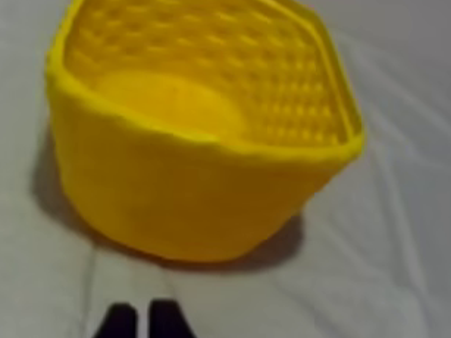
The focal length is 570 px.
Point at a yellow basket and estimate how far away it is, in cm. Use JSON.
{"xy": [193, 105], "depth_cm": 46.0}
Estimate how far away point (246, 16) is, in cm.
44.2
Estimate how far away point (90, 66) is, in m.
0.418
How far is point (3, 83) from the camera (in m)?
0.428
